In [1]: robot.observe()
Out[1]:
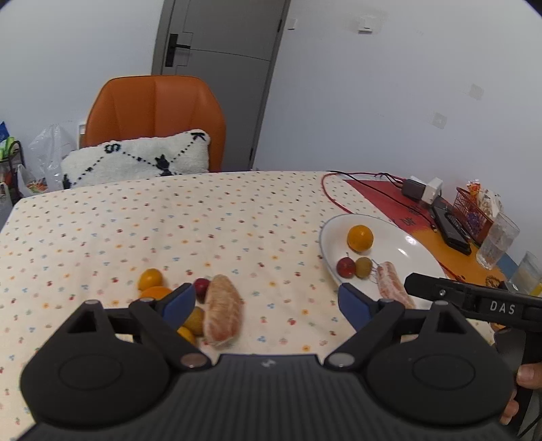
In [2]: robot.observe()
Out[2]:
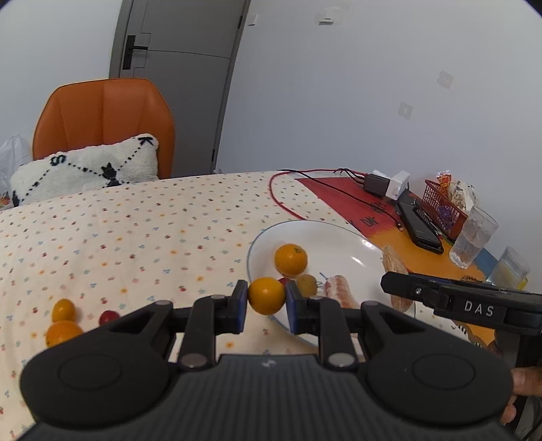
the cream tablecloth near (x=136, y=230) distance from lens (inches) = 12.0
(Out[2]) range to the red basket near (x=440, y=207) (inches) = 22.8
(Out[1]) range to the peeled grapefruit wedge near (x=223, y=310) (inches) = 8.4
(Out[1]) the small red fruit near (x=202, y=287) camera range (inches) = 9.2
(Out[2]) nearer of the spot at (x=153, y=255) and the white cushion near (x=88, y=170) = spot at (x=153, y=255)
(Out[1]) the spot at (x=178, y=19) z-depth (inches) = 43.9
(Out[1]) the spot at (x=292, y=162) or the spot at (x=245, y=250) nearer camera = spot at (x=245, y=250)
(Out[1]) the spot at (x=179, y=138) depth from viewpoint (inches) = 28.6
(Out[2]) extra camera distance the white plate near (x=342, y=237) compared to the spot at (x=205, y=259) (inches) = 1.9
